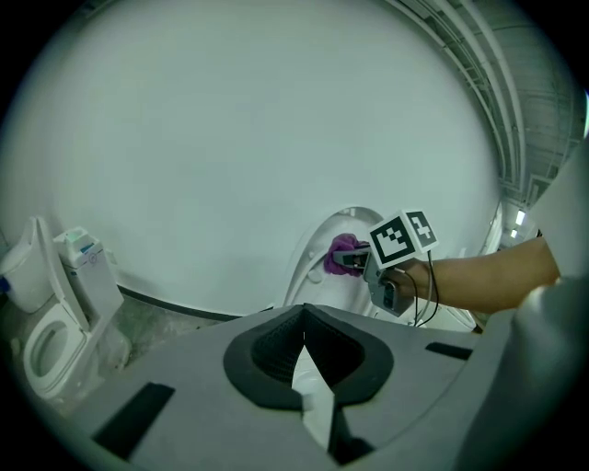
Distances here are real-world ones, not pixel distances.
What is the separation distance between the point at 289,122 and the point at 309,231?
0.486 metres

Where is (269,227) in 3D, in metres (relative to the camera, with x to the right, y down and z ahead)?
(-0.144, -0.037, 0.658)

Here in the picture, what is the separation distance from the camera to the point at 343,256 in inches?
11.15

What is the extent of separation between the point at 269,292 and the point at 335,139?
0.910m

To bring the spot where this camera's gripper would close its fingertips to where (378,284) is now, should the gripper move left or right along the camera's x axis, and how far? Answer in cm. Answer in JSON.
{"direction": "right", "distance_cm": 12.6}

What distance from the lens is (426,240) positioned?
0.149 metres

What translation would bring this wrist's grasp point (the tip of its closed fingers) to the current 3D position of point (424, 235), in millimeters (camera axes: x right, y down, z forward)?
(162, -53, 41)

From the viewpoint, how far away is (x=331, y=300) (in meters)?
0.470

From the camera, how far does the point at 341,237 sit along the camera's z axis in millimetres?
319

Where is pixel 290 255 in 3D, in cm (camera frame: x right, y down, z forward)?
(-4.7, 10.6, 73.6)

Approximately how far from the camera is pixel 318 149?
1.827 ft

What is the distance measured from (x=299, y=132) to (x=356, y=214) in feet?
1.418

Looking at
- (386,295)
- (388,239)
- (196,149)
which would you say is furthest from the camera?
(196,149)

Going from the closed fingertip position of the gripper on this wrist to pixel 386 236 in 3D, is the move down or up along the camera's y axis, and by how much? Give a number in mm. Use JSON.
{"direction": "up", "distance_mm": 51}

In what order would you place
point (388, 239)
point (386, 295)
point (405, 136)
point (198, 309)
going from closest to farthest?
point (388, 239) → point (386, 295) → point (405, 136) → point (198, 309)

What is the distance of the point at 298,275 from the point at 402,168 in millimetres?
841

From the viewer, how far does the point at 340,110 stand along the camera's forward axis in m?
0.495

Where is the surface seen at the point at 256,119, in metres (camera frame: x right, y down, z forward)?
(-0.175, -0.475, 0.457)

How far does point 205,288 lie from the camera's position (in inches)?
28.67

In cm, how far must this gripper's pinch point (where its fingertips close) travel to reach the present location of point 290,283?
25.5

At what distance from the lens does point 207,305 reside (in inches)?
30.85

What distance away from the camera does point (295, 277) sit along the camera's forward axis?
1.150ft

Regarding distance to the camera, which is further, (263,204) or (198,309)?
(198,309)

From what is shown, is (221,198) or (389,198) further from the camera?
(389,198)

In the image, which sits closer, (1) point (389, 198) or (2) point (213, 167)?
(2) point (213, 167)

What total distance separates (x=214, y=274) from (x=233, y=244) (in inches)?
9.31

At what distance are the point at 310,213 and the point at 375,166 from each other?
0.431 m
